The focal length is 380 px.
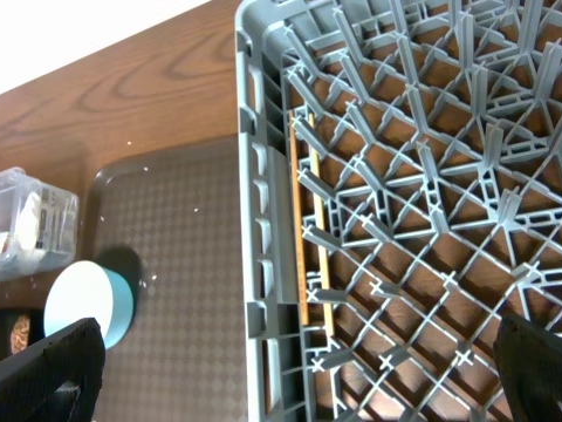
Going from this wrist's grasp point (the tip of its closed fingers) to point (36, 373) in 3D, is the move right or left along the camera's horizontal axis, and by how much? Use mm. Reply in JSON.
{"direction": "left", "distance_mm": 48}

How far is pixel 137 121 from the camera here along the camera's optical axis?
0.595 meters

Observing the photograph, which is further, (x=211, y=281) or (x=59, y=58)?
(x=59, y=58)

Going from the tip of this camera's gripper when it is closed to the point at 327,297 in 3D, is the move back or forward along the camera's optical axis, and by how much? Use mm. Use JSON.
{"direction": "forward", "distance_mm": 238}

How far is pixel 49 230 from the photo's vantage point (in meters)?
0.550

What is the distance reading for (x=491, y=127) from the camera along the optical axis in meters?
0.279

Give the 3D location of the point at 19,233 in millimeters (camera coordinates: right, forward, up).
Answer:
(-341, 512, -30)

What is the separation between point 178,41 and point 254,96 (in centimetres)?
27.1

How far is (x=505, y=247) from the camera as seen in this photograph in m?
0.319

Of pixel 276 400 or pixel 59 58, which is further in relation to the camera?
pixel 59 58

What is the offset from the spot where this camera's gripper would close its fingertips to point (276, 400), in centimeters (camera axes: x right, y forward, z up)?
(-0.8, 23.0, -12.7)

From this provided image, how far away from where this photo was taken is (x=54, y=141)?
0.682m

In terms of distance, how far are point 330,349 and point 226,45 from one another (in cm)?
43.3

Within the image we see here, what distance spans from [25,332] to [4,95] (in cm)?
52.0

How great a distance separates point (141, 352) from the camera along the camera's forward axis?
1.584 feet

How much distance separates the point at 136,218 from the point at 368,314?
0.349 m

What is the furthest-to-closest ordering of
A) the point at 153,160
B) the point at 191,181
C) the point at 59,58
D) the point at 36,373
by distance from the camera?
the point at 59,58
the point at 153,160
the point at 191,181
the point at 36,373

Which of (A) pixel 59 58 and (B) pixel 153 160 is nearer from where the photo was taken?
(B) pixel 153 160

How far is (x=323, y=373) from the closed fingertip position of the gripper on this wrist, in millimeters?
306

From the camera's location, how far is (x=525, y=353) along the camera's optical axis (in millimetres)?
73

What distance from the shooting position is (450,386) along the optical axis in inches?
12.47

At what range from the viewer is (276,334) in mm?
341

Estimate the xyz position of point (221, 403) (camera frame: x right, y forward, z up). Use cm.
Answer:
(-6.4, 41.6, -20.9)

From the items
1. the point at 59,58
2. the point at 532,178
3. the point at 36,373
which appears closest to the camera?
the point at 36,373

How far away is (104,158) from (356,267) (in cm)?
44.1

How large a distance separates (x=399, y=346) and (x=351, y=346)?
1.81 inches

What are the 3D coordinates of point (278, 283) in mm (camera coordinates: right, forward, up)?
(-2, 362, -68)
